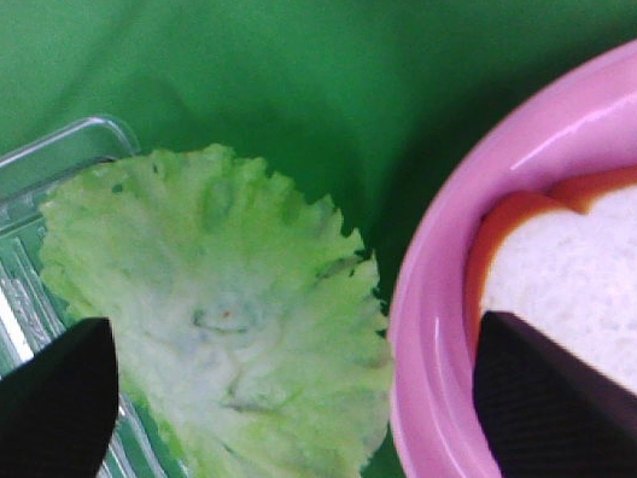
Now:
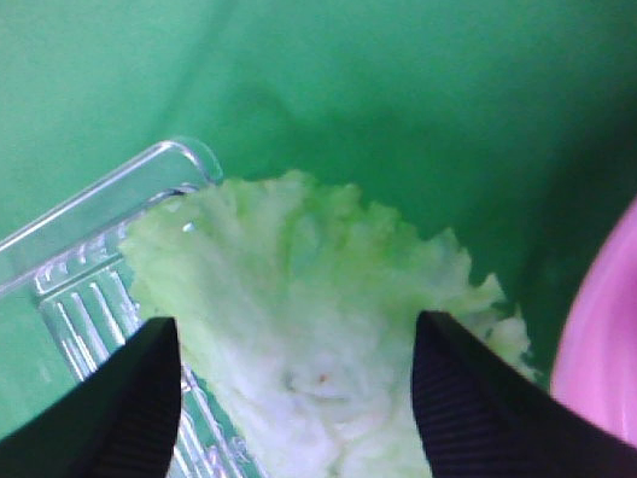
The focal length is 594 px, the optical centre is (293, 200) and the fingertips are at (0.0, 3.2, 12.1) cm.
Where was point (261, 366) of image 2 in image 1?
[175, 307]
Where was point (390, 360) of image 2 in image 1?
[281, 296]
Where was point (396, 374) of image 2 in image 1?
[285, 307]
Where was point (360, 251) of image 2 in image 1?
[262, 211]
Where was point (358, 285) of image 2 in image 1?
[260, 237]
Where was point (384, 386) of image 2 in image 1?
[275, 317]
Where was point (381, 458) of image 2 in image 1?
[270, 375]
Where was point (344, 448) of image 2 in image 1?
[241, 369]
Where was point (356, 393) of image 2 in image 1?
[253, 323]
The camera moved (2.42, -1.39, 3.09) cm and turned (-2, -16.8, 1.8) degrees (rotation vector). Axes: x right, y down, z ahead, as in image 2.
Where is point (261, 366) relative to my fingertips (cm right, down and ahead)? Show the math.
Same point in image 1: (175, 307)
Lens distortion: small
Corrected for the turn = (175, 307) rotated by (2, 16.8, -1.8) degrees = (354, 285)
Shift in x = 354 − 261 = 93 px
Pixels from centre = 354 − 293 = 61 px
Depth = (focal length × move right − pixels from centre × move ahead) / shift = (594 × 2.42 − 61 × 3.09) / 93 = (1437.48 − 188.49) / 93 = 1248.99 / 93 = 13.4 cm
Right of the camera = (x − centre x) × depth / focal length = (261 − 293) × 13.4 / 594 = -0.7 cm
Down from the camera = (y − centre y) × depth / focal length = (366 − 200) × 13.4 / 594 = 3.7 cm
Offset = (right, down, depth) − fingertips = (-0.7, 3.7, 13.4) − (0.0, 3.2, 12.1) = (-0.7, 0.5, 1.3) cm
Between the fingers? maybe
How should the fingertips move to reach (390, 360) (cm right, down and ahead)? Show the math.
Same point in image 1: (281, 296)
Lens distortion: small
Corrected for the turn = (281, 296) rotated by (2, 16.8, -1.8) degrees = (462, 276)
Shift in y = 276 − 360 = -84 px
Pixels from centre = 276 − 200 = 76 px
Depth = (focal length × move down − pixels from centre × move ahead) / shift = (594 × (-1.39) − 76 × 3.09) / (-84) = (-825.66 − 234.84) / (-84) = -1060.5 / (-84) = 12.6 cm
Right of the camera = (x − centre x) × depth / focal length = (390 − 293) × 12.6 / 594 = 2.1 cm
Down from the camera = (y − centre y) × depth / focal length = (360 − 200) × 12.6 / 594 = 3.4 cm
Offset = (right, down, depth) − fingertips = (2.1, 3.4, 12.6) − (0.0, 3.2, 12.1) = (2.1, 0.2, 0.5) cm
Between the fingers? maybe
